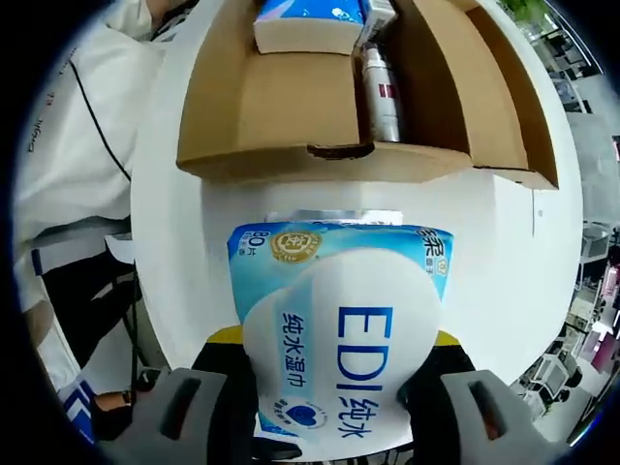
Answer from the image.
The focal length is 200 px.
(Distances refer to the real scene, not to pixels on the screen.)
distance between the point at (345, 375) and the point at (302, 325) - 2.5 cm
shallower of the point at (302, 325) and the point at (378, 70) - The point at (302, 325)
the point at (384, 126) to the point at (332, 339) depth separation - 7.7 cm
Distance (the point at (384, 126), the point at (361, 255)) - 12.5 cm
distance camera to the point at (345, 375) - 6.1 cm
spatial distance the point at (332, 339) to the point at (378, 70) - 19.9 cm
